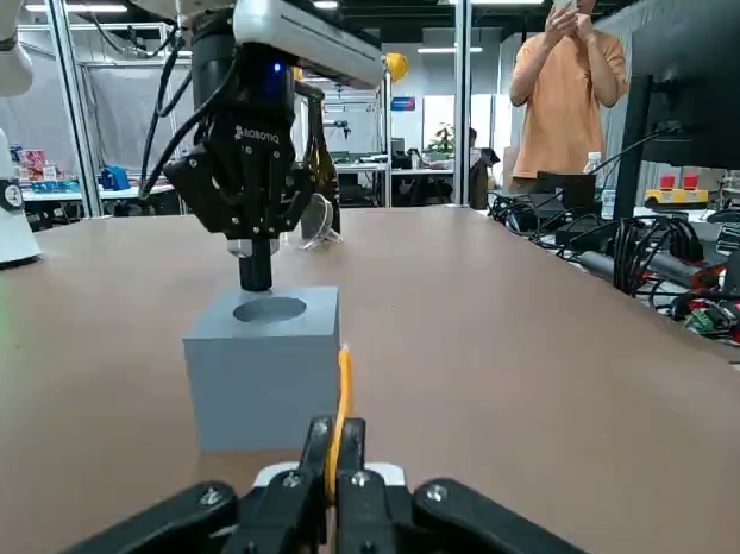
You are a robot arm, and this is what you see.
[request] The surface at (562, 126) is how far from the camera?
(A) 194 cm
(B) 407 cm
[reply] (A)
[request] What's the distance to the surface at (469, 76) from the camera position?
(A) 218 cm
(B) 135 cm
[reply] (B)
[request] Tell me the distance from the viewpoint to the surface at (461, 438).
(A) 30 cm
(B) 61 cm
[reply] (A)
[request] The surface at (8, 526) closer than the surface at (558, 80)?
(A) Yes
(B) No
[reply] (A)
